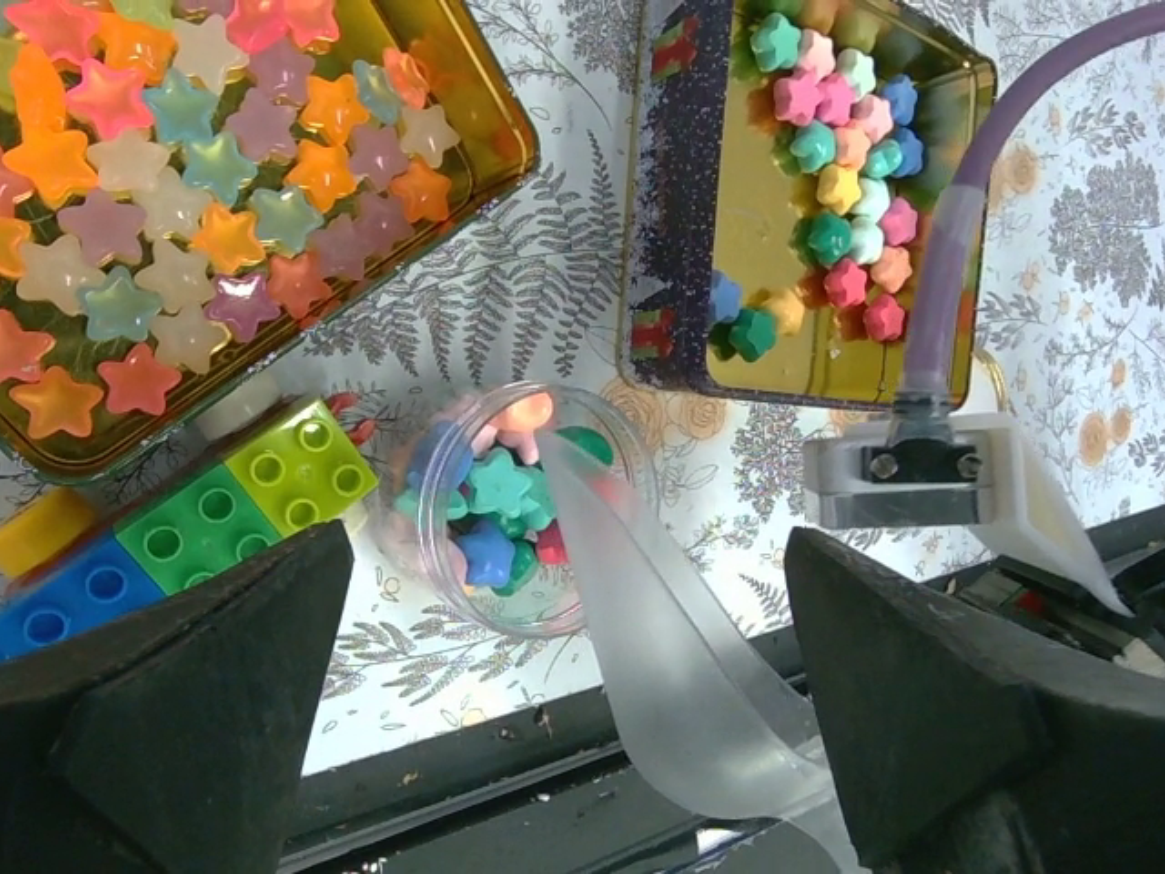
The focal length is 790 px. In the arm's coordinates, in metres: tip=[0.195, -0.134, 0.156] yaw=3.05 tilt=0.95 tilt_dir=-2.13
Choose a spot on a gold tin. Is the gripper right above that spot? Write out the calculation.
Gold tin: at (670, 219)
Where the gripper would land: (384, 489)
Error right in the picture: about 0.119 m
Error up in the picture: about 0.095 m
Picture right, in the arm's axes = (cos(yaw), sin(yaw)) = (cos(3.05), sin(3.05)) = (-0.996, 0.091)
Picture up, in the arm's axes = (-sin(yaw), cos(yaw)) = (-0.091, -0.996)
Move = error right * picture right + error up * picture up = 0.119 * (-0.996, 0.091) + 0.095 * (-0.091, -0.996) = (-0.127, -0.084) m
Target = tip + move = (0.195, -0.134) + (-0.127, -0.084) = (0.068, -0.218) m
Distance to move = sqrt((-0.127)^2 + (-0.084)^2) = 0.152 m
Lined up (within 0.02 m)? 0.152 >= 0.02, so no
